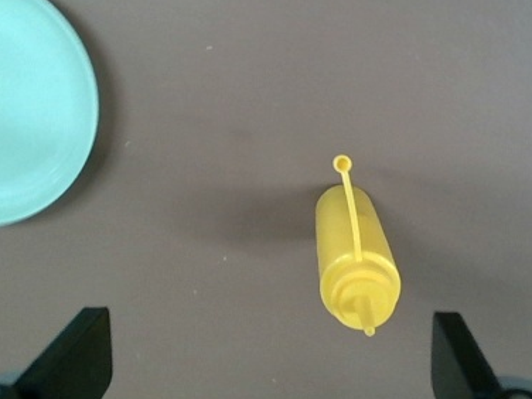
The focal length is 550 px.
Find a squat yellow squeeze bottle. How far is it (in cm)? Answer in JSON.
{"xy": [355, 263], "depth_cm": 31.7}
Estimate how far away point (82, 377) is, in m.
0.132
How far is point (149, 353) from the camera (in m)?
0.478
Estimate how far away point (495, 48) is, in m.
0.435
